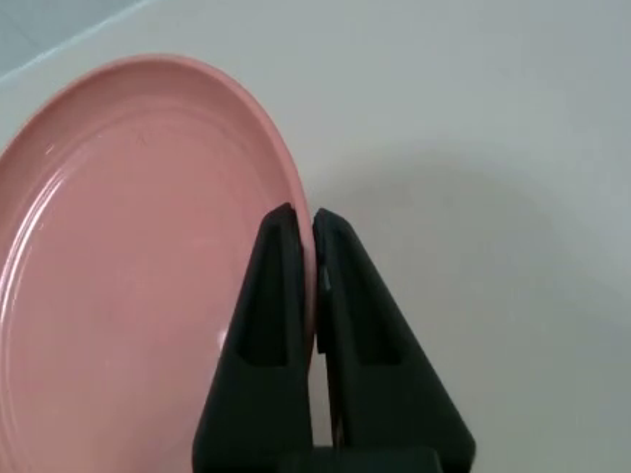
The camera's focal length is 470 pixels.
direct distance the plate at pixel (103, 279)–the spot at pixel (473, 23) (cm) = 24
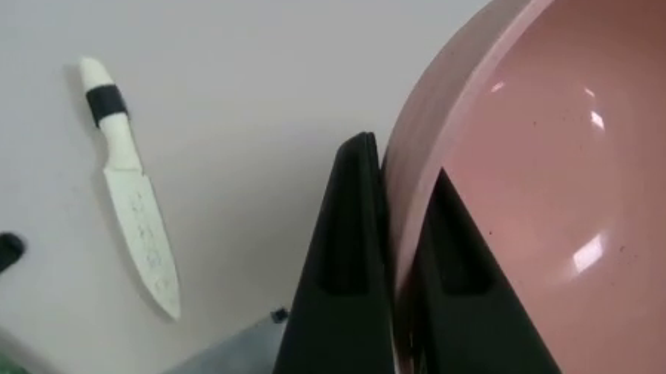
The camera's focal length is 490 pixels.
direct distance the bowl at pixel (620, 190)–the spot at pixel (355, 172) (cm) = 11
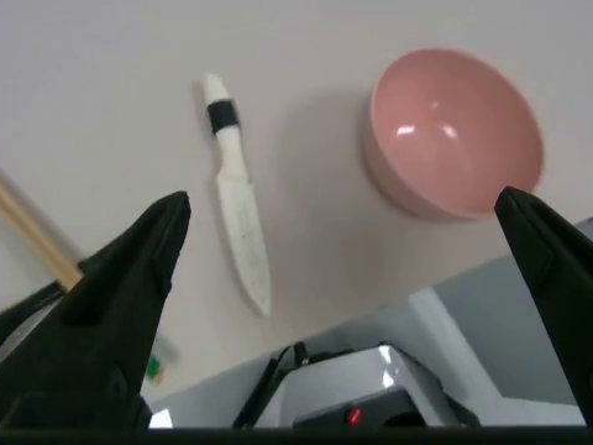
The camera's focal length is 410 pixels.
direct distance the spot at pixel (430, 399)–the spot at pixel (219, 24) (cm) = 84
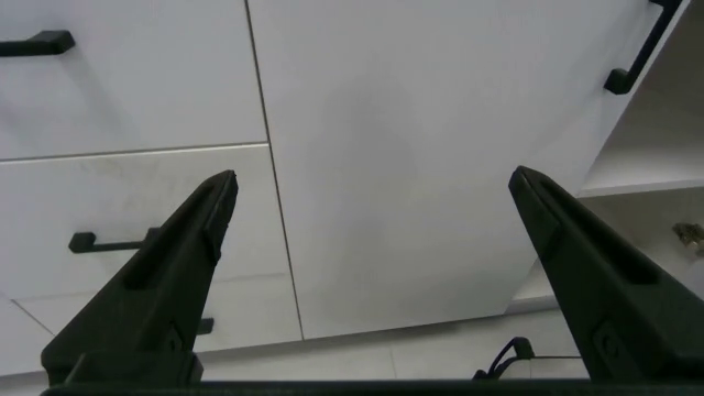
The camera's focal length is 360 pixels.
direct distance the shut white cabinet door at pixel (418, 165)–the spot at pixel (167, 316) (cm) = 35
